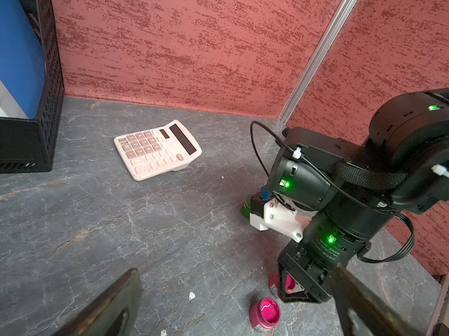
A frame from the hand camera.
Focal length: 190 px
A list sorted from nearest to farthest from the camera puts the calculator before the paint jar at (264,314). Is that order correct or wrong?
Wrong

As the camera sees it, on which side, left or right, is the calculator free to be touched without a sideways swipe also catching the paint jar?
Left

Once the picture is given a quarter turn to the right, is the paint jar positioned lower or higher than the calculator?
Lower

If a sensor reports each object's distance from the lens in meters, which reading would be higher, the paint jar or the calculator?
The calculator

